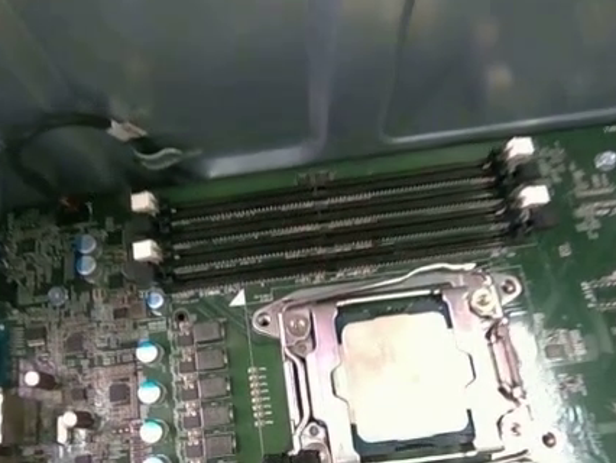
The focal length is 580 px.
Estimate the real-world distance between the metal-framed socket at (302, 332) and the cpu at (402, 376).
0.039m
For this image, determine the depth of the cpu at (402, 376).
0.207m
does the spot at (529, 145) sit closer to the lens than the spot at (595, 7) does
no
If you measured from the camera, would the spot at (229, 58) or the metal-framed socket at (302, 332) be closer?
the spot at (229, 58)
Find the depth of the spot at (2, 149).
0.190m
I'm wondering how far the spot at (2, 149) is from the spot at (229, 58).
0.085m
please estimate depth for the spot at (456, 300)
0.219m
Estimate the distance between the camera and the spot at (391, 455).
0.200m
